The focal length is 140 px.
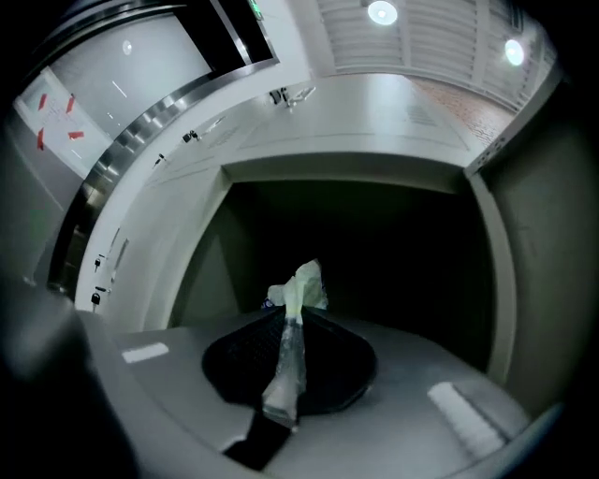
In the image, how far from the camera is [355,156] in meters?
0.101

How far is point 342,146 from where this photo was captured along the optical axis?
10.6cm

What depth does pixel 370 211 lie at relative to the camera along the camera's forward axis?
0.488 ft

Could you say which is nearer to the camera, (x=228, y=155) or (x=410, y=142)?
(x=410, y=142)

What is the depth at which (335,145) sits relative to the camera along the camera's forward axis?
0.358 ft

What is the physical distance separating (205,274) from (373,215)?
22.2 cm

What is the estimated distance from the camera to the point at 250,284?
248mm

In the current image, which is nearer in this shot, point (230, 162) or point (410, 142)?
point (410, 142)

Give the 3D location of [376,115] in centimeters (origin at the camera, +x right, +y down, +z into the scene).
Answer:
(8.9, -14.0, 12.0)

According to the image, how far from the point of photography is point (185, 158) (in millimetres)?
252

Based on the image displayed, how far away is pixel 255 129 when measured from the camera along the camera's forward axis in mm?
183

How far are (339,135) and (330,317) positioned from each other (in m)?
0.153

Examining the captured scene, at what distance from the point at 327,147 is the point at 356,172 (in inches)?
1.34

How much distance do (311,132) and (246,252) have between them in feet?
0.647

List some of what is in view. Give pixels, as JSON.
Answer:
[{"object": "pack", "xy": [301, 283]}]

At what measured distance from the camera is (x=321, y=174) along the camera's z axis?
0.396 feet

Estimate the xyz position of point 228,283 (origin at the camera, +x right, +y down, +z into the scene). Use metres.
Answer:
(-0.110, 0.071, 0.201)

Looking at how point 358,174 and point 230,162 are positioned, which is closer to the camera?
point 358,174
